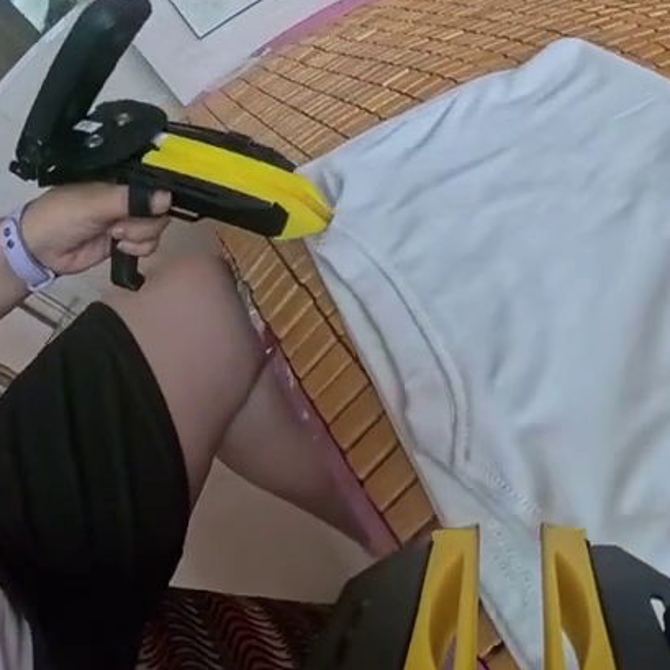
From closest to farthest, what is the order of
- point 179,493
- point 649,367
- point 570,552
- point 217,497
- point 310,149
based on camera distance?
point 570,552, point 649,367, point 179,493, point 310,149, point 217,497

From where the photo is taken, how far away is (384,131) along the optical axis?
1.443 ft

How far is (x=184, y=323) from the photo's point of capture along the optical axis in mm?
419

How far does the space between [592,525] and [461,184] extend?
0.260 meters

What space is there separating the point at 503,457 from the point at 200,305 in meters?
0.317

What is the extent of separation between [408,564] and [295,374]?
0.773ft

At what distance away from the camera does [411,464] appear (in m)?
0.232

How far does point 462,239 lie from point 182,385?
0.807 ft

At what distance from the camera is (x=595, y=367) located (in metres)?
0.206

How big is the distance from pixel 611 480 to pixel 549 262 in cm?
13.8

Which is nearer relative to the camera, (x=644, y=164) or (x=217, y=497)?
(x=644, y=164)

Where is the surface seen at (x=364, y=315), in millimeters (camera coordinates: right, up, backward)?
(18, 12, -308)

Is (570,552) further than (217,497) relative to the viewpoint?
No

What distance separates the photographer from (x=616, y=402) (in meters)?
0.190

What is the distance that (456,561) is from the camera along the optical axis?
0.288ft

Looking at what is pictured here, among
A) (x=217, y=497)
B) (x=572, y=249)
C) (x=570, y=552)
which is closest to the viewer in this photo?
(x=570, y=552)

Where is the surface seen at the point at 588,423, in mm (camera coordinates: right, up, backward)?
(117, -36, -191)

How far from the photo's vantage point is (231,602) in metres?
0.432

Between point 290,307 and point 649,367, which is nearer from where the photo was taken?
point 649,367

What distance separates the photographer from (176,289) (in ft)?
1.436

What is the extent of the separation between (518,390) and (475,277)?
85 mm

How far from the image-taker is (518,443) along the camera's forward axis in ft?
0.671

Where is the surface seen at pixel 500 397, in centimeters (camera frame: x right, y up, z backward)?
(8.3, -2.9, -22.4)
